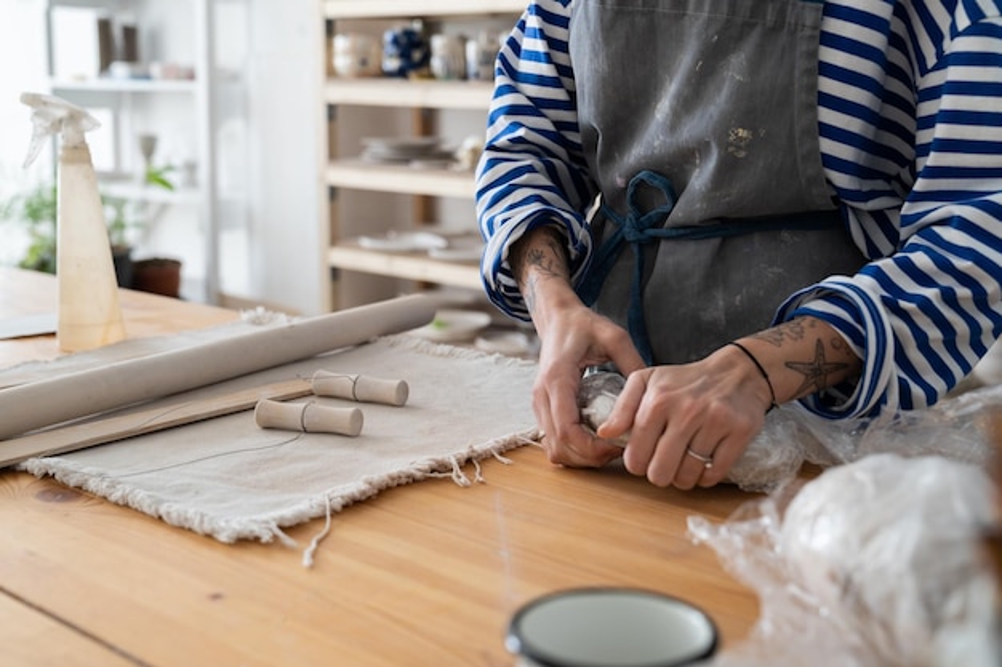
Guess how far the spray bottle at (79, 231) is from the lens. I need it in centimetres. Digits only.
195.0
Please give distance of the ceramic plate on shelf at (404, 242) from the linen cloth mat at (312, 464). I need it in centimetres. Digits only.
226.4
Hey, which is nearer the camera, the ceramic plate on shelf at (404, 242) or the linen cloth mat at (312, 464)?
linen cloth mat
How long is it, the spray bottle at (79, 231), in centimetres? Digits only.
28.4
